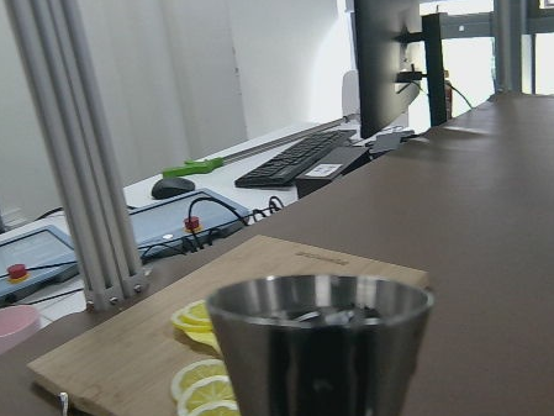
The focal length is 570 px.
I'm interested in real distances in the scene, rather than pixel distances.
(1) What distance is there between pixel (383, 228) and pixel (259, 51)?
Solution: 196.4 centimetres.
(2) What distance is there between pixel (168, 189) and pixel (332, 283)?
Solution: 121.0 centimetres.
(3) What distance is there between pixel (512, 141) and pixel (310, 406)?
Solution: 107.0 centimetres.
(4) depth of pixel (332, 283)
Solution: 14.4 centimetres.
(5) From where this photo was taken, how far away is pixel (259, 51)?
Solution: 257.4 centimetres.
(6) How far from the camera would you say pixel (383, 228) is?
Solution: 76.5 centimetres.
